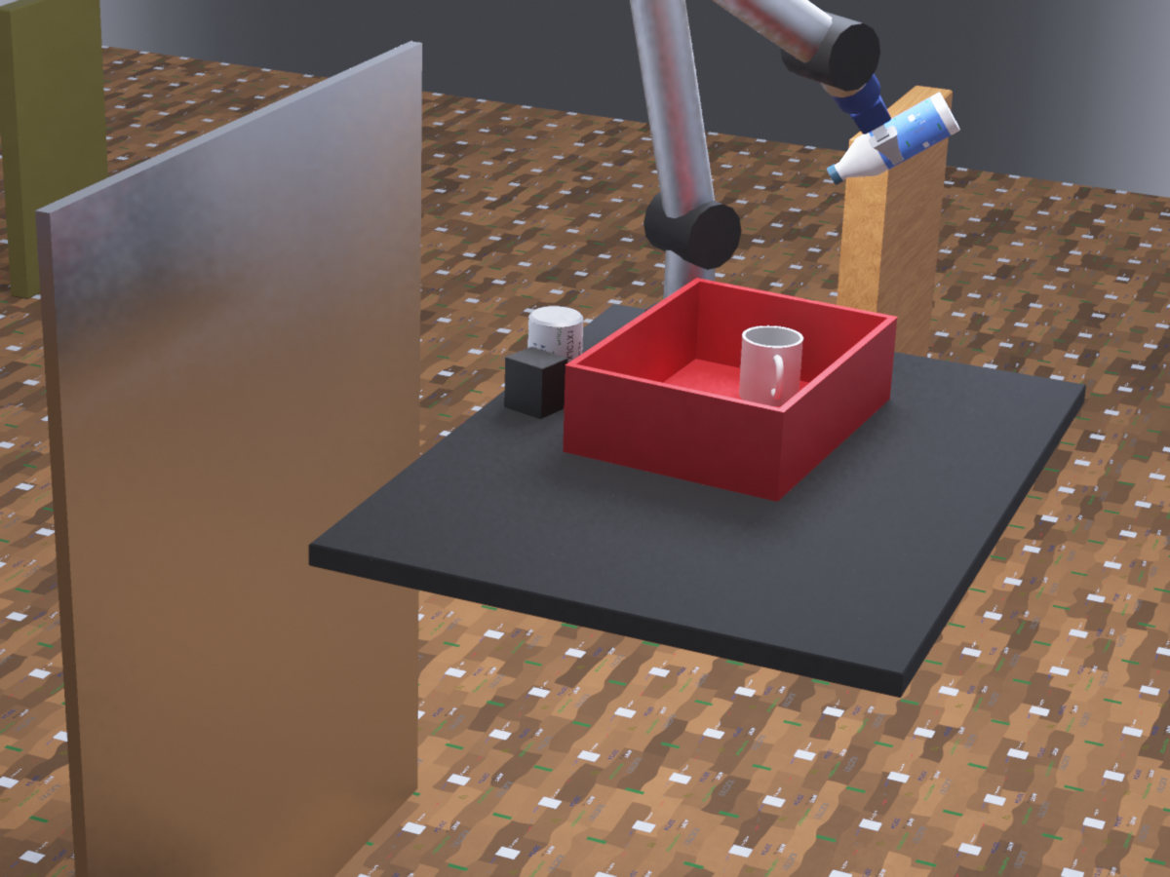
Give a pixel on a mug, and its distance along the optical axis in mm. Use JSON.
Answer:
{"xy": [770, 365], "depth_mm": 3188}

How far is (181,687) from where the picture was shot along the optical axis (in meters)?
3.24

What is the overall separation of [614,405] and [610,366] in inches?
5.06

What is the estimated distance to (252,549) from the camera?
11.005ft

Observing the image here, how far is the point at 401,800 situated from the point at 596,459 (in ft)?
3.92

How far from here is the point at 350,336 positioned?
352.2 centimetres

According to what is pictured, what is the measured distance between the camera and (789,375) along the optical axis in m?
3.20

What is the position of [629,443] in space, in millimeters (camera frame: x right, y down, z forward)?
(56, 7, 3001)

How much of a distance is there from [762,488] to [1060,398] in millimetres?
574

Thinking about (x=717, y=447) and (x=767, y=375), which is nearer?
(x=717, y=447)

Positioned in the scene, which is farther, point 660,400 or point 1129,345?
point 1129,345

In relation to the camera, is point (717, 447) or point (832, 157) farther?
point (832, 157)

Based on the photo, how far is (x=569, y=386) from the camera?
301.3 centimetres

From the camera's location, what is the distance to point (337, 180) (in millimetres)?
3395

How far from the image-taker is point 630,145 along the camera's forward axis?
7838 mm

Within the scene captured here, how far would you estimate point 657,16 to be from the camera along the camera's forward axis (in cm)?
319.9

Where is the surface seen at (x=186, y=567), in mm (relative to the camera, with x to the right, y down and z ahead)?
(-537, 174, 3190)

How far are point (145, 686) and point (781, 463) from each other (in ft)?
2.98
